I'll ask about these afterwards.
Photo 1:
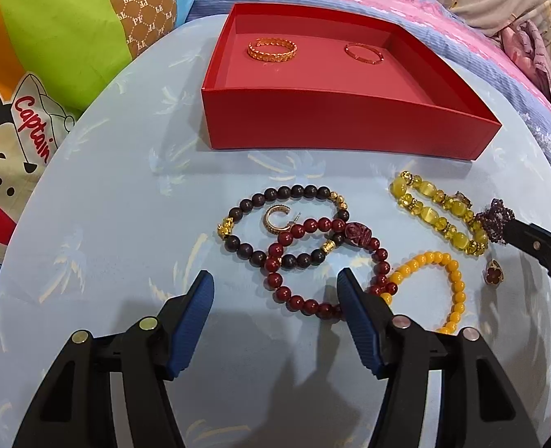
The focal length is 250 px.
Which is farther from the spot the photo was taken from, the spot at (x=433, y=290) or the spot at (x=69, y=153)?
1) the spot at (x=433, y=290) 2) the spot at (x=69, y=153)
2
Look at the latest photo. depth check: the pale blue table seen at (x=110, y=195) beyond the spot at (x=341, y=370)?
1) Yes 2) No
1
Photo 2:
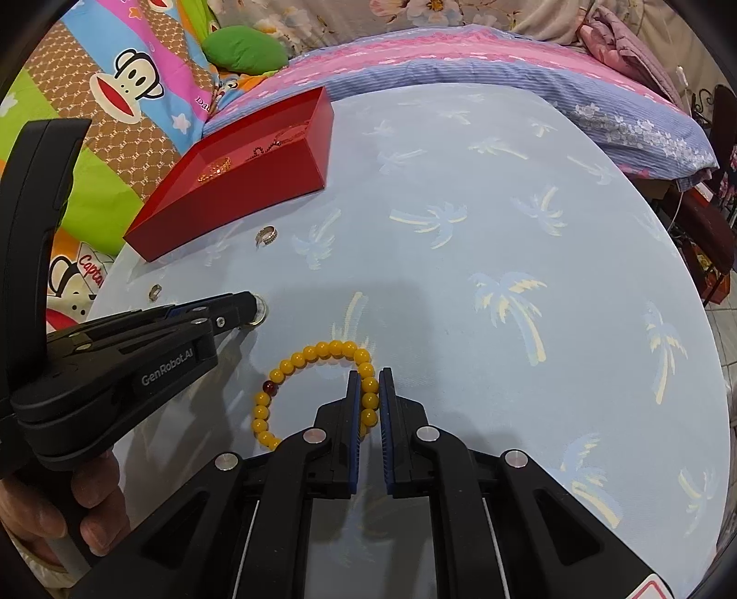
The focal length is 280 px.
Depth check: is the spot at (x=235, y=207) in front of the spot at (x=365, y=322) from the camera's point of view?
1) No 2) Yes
1
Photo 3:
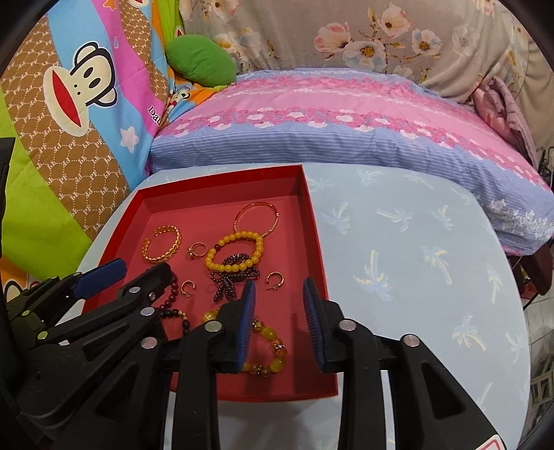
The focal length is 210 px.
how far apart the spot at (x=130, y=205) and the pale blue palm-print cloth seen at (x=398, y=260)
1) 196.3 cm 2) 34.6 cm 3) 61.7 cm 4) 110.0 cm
2
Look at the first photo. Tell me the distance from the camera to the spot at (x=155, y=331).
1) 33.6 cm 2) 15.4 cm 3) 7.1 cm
3
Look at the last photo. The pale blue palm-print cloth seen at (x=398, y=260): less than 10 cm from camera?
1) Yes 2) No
2
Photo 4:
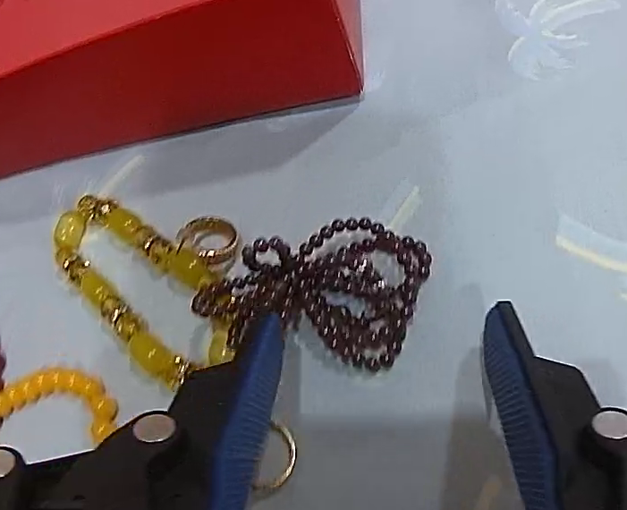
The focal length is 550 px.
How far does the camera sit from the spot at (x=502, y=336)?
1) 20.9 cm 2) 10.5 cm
2
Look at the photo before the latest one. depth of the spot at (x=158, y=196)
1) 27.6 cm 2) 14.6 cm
1
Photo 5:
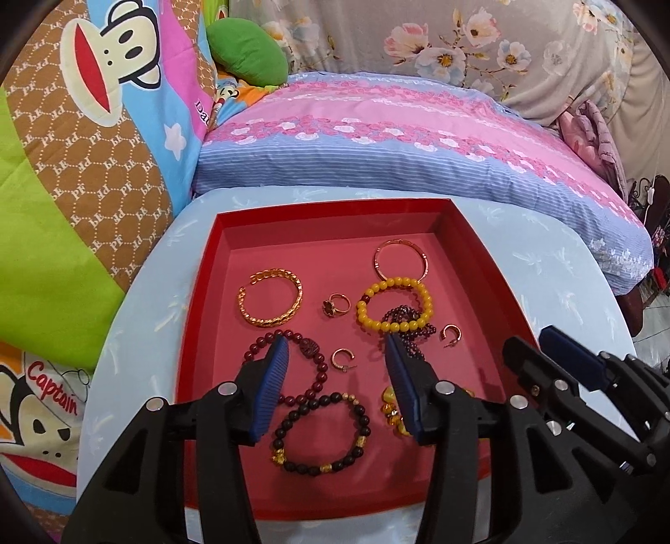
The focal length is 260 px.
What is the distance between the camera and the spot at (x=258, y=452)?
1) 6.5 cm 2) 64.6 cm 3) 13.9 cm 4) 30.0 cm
3
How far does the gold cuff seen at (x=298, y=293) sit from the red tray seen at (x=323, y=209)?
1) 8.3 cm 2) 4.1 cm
1
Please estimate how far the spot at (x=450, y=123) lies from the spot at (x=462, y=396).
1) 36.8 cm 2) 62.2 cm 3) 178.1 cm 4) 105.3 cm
2
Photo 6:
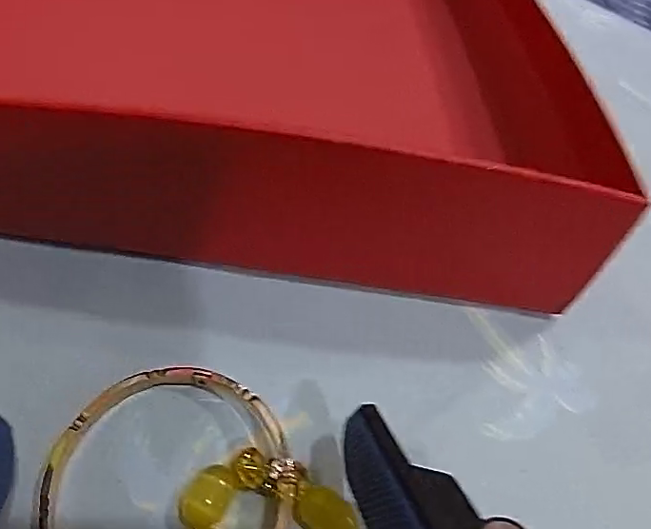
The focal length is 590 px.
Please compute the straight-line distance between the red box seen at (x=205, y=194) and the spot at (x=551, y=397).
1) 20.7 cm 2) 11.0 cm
2
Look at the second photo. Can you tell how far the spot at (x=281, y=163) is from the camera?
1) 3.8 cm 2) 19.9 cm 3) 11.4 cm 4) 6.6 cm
2
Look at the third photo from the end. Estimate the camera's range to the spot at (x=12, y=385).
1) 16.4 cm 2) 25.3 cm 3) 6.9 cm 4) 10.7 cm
1
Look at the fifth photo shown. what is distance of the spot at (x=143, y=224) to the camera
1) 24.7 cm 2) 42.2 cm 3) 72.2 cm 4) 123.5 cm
1
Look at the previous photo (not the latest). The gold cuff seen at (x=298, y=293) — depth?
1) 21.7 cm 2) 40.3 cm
1
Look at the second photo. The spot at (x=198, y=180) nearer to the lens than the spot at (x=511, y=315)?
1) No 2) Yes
1
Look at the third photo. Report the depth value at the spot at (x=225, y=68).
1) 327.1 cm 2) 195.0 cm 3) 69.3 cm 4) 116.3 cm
3
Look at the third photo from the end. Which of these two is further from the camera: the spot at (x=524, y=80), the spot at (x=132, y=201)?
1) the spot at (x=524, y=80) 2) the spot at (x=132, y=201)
2
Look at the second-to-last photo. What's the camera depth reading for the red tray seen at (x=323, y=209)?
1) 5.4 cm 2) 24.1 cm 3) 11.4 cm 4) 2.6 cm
2
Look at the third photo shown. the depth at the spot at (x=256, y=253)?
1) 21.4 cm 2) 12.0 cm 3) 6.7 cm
1
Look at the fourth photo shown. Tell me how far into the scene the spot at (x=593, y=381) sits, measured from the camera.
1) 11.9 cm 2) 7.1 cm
1
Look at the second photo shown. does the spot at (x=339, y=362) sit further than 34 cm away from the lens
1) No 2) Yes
1
